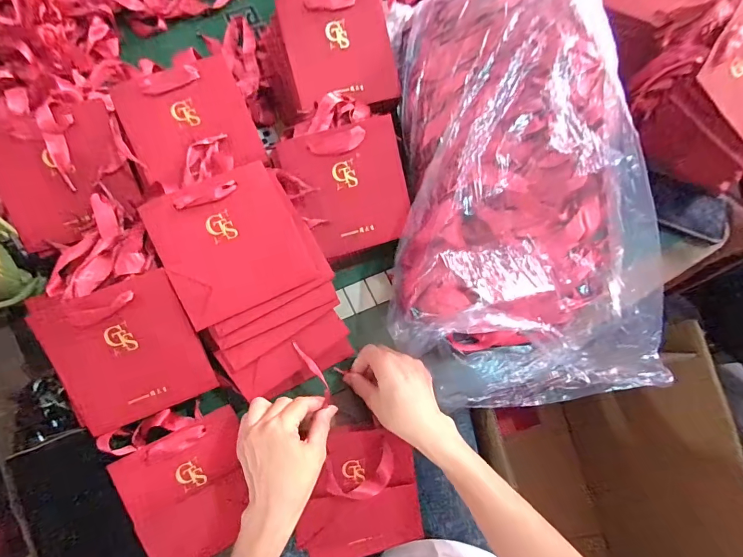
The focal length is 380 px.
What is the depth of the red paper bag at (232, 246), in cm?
40.1
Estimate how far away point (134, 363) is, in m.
0.39
